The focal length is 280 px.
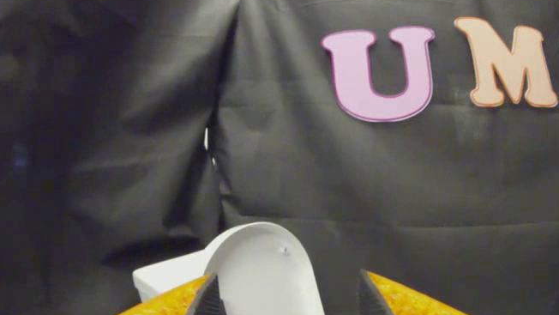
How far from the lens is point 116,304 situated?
1.328 ft

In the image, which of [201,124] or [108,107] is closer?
[108,107]

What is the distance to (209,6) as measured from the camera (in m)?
0.745

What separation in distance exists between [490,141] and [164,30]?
2.996 feet

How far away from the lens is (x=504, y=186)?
56.6 cm

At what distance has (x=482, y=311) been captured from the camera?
561mm

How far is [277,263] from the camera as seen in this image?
54.6 cm

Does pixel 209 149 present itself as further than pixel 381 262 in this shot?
Yes

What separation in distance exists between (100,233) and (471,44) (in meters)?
1.018

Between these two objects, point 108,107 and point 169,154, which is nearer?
point 108,107

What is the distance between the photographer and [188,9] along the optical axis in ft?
2.253

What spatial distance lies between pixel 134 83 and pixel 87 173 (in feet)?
0.824

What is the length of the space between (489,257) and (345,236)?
439mm

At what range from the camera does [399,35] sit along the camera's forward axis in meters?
0.654

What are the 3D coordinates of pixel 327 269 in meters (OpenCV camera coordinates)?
(0.135, 0.373, 0.746)

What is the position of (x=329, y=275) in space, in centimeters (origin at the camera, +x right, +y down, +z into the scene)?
(14.3, 39.5, 74.3)

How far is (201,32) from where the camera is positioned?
0.715m
